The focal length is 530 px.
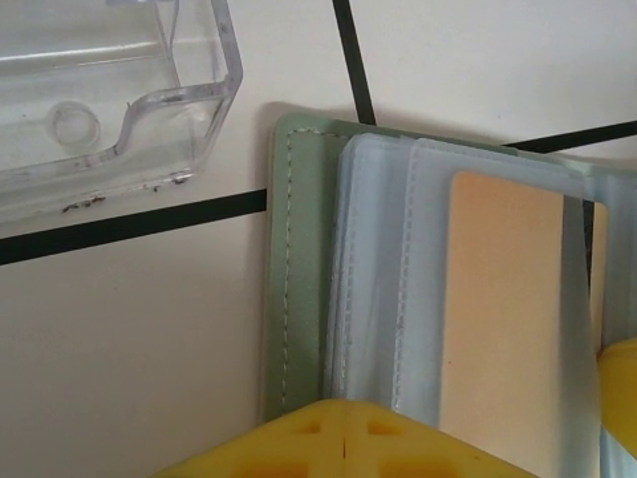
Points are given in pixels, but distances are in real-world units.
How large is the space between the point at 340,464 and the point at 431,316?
0.038m

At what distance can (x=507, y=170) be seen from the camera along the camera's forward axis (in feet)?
0.363

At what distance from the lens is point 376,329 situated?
0.095 m

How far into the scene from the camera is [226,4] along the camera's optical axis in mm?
98

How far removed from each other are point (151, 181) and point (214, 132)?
14mm

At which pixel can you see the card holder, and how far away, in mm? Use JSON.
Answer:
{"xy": [300, 287], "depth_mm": 95}

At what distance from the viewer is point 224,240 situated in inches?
3.73

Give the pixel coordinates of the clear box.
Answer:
[76,61]

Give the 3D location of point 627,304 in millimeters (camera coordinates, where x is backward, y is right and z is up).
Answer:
(-126, 76, -16)

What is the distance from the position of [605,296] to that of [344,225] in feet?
0.234

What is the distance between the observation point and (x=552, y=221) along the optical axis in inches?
4.53

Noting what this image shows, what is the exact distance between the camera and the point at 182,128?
0.305ft

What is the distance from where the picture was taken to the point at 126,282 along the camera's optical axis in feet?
0.288

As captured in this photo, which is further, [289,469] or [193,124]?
[193,124]

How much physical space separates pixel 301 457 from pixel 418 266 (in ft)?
0.138

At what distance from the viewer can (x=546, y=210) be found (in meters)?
0.114

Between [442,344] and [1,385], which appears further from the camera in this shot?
[442,344]

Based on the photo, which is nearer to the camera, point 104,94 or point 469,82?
point 104,94

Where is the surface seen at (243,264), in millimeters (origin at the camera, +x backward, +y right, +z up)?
(-96, -13, -5)
